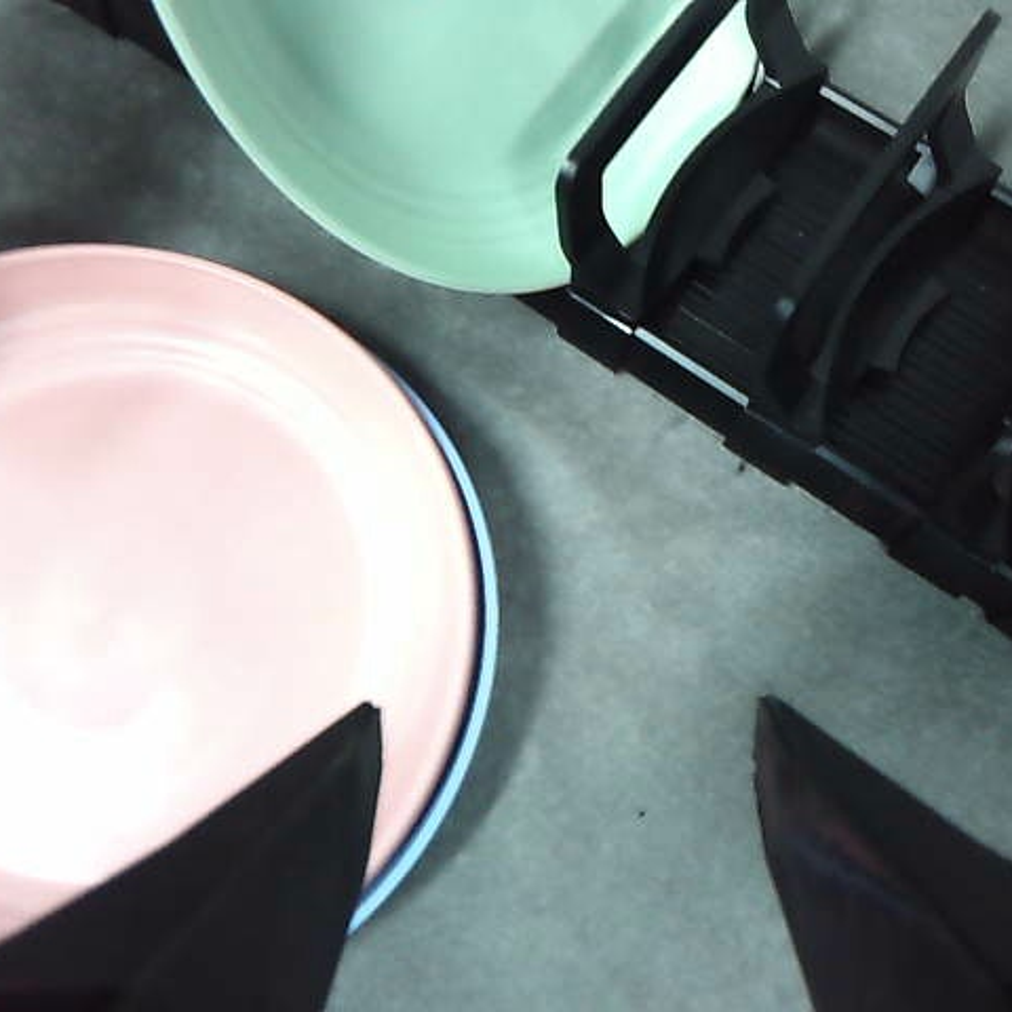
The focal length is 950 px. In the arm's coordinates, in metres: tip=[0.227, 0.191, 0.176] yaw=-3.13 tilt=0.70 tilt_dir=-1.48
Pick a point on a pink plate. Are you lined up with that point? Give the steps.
Pink plate: at (173, 536)
Where the gripper would land if it went straight down: (595, 783)
Offset right in the image ≈ -0.123 m
Offset up in the image ≈ 0.067 m
Image right, in the arm's axes = (cos(yaw), sin(yaw)) = (cos(-3.13), sin(-3.13)) = (-1.000, -0.012)
Image up, in the arm's axes = (-sin(yaw), cos(yaw)) = (0.012, -1.000)
Move = offset right × image right + offset up × image up = -0.123 × (-1.000, -0.012) + 0.067 × (0.012, -1.000) = (0.124, -0.066) m
Target = tip + move = (0.227, 0.191) + (0.124, -0.066) = (0.351, 0.125) m
Distance to move = √(0.124² + (-0.066)²) = 0.140 m
Lined up (within 0.02 m)? 0.140 ≥ 0.02, so no
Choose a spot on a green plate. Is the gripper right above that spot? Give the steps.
Green plate: at (416, 125)
Where the gripper would land if it went straight down: (595, 783)
Offset right in the image ≈ -0.048 m
Offset up in the image ≈ 0.169 m
Image right, in the arm's axes = (cos(yaw), sin(yaw)) = (cos(-3.13), sin(-3.13)) = (-1.000, -0.012)
Image up, in the arm's axes = (-sin(yaw), cos(yaw)) = (0.012, -1.000)
Move = offset right × image right + offset up × image up = -0.048 × (-1.000, -0.012) + 0.169 × (0.012, -1.000) = (0.050, -0.168) m
Target = tip + move = (0.227, 0.191) + (0.050, -0.168) = (0.277, 0.023) m
Distance to move = √(0.050² + (-0.168)²) = 0.175 m
Lined up (within 0.02 m)? 0.175 ≥ 0.02, so no
